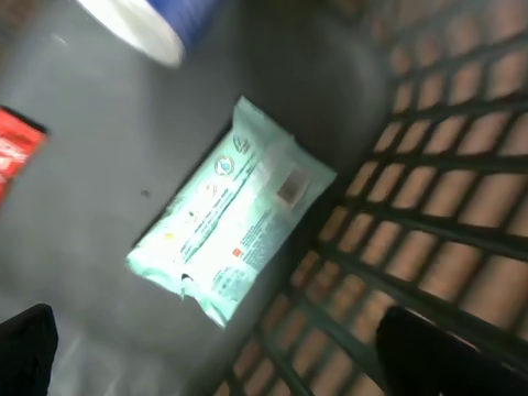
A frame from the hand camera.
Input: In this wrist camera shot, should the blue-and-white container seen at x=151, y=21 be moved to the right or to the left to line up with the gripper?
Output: right
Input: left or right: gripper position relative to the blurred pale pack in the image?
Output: left
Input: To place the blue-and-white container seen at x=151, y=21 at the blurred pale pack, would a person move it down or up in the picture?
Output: down
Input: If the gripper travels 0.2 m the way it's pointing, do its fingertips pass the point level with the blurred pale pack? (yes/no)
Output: yes
